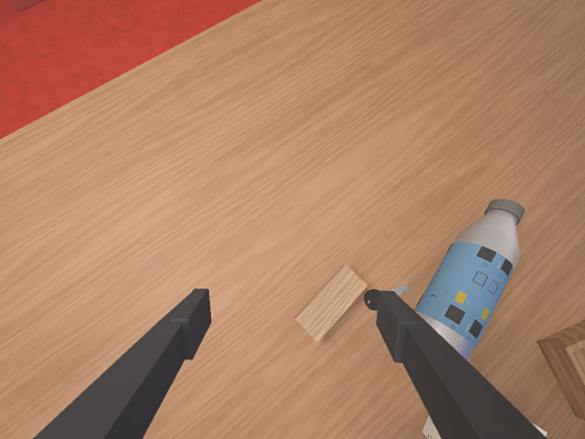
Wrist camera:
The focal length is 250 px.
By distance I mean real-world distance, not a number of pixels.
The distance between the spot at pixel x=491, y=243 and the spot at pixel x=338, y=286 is 0.145 m.
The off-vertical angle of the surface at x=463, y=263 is 40°.
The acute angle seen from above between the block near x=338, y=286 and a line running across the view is 45°.
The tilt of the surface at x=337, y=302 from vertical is 90°.
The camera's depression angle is 76°.
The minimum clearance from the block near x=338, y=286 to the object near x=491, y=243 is 0.048 m.
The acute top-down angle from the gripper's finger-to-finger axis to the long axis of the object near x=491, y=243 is 54°.
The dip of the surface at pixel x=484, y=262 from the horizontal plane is 21°.
